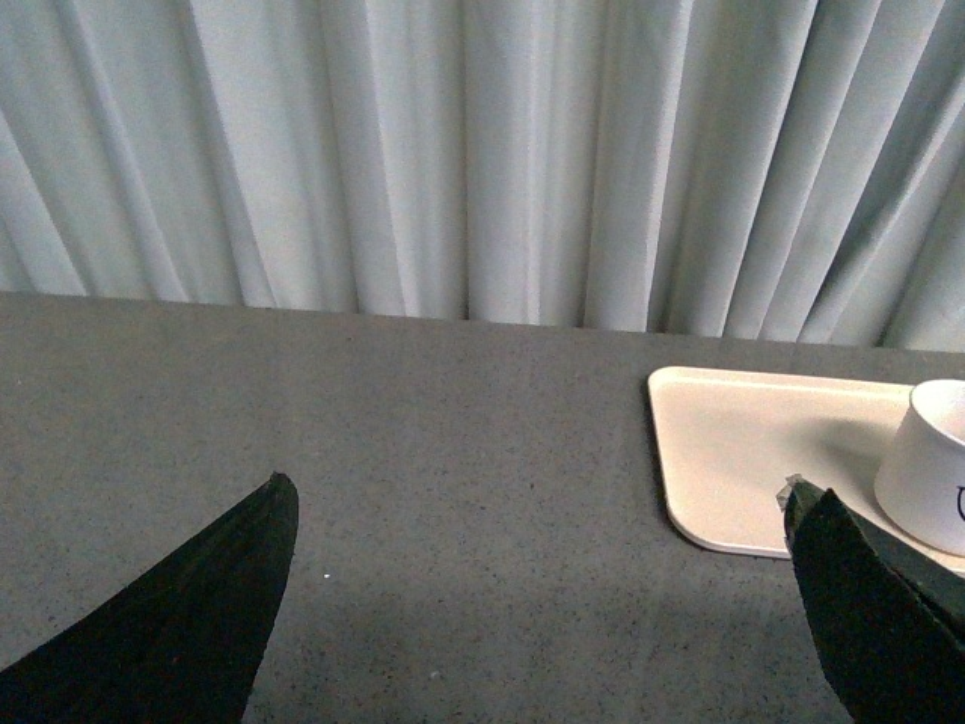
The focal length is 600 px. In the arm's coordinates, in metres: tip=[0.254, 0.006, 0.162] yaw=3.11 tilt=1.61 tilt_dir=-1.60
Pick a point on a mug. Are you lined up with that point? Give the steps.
Mug: at (920, 481)
Where the gripper would land if lowered straight down: below the image
Error right in the image ≈ 0.278 m
Error up in the image ≈ 0.226 m
Image right, in the arm's axes = (cos(yaw), sin(yaw)) = (cos(3.11), sin(3.11)) = (-1.000, 0.032)
Image up, in the arm's axes = (-sin(yaw), cos(yaw)) = (-0.032, -1.000)
Move = error right · image right + error up · image up = 0.278 · (-1.000, 0.032) + 0.226 · (-0.032, -1.000) = (-0.285, -0.217) m
Target = tip + move = (0.254, 0.006) + (-0.285, -0.217) = (-0.031, -0.211) m
Length of the move = √((-0.285)² + (-0.217)²) = 0.358 m
Lined up (within 0.02 m)? 0.358 ≥ 0.02, so no
